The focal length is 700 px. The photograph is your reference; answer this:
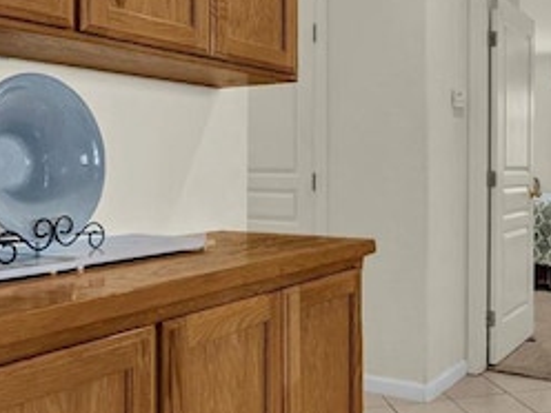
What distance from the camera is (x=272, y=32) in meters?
1.92

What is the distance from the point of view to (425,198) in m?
3.28

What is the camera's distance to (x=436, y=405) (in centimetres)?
325

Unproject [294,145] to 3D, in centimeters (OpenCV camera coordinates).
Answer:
(11, -33, 371)

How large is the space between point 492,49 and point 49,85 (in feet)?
8.94

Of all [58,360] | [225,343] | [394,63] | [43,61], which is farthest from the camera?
[394,63]

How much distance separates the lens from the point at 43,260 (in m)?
1.42

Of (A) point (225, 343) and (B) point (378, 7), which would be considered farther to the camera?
(B) point (378, 7)

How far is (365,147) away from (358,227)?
0.40 metres

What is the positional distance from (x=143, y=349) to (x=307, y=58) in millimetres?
2613

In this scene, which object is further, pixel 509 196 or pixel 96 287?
pixel 509 196

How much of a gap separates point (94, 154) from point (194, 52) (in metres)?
0.33

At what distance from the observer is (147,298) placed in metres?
1.22

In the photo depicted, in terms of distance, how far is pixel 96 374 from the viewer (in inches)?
45.6

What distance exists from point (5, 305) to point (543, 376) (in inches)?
122

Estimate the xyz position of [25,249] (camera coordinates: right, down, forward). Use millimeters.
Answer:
(-496, 84, 1533)

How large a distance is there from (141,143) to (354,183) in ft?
5.74

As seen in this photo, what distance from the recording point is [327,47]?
11.6 feet

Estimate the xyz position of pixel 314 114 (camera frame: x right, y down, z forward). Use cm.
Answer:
(21, -48, 362)

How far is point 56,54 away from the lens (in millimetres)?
1619

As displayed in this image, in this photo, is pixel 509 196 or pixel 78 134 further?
pixel 509 196

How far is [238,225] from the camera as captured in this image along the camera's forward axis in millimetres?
2247

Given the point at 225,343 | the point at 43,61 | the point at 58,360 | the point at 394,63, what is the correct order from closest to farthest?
the point at 58,360 → the point at 225,343 → the point at 43,61 → the point at 394,63
